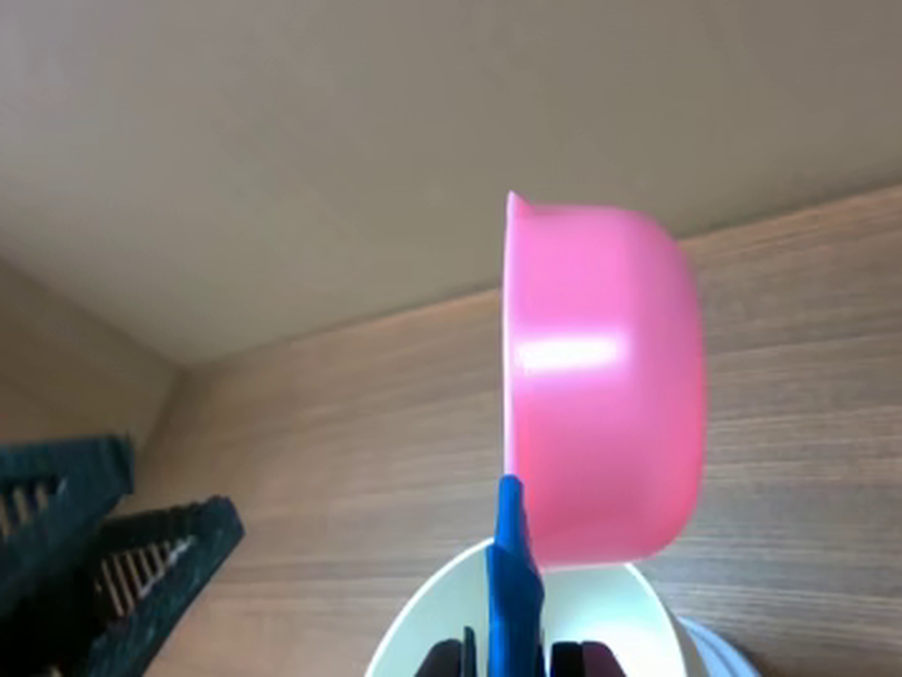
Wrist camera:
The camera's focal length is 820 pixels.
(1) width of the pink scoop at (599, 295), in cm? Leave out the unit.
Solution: 3.2
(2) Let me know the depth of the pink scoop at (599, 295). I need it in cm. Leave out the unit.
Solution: 13.0
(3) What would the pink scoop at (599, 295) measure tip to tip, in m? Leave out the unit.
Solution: 0.059
